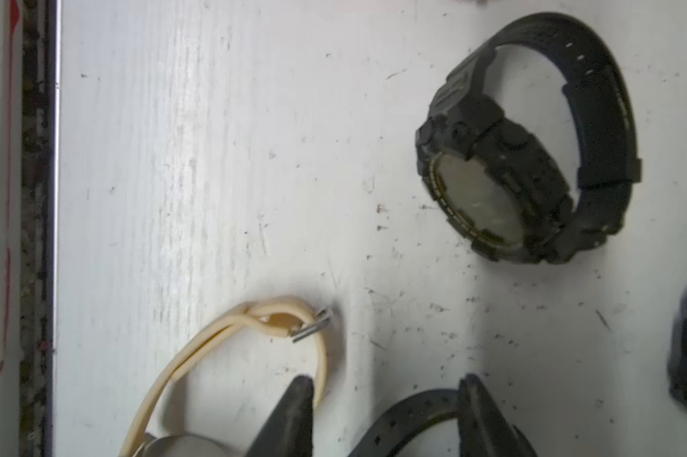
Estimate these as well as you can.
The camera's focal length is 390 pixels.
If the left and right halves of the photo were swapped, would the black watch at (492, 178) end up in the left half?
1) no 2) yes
2
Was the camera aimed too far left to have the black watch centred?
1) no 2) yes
2
